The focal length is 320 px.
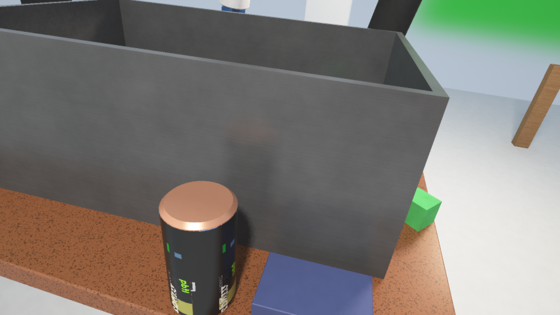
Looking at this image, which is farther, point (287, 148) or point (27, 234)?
point (27, 234)

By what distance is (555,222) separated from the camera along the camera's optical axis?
2.026m

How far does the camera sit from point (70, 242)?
0.380m

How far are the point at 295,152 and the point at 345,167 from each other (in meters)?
0.051

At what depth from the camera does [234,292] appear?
0.330 meters

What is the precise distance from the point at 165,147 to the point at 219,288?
160 mm

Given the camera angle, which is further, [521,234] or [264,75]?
[521,234]

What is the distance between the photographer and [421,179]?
1.887 feet

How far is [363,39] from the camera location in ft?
2.021

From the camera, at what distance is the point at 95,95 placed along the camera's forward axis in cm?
34.3

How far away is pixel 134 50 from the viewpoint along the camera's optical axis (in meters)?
0.309

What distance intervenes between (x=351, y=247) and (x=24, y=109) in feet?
1.347

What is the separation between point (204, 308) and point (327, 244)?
148 millimetres

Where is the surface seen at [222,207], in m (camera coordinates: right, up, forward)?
(-0.049, -0.042, 0.270)

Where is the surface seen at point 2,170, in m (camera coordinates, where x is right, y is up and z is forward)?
(-0.376, -0.017, 0.436)

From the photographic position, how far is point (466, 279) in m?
1.559

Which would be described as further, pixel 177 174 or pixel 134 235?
pixel 134 235

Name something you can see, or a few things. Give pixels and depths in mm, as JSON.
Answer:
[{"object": "cube", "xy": [422, 210], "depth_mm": 436}, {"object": "can", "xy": [200, 247], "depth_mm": 260}]
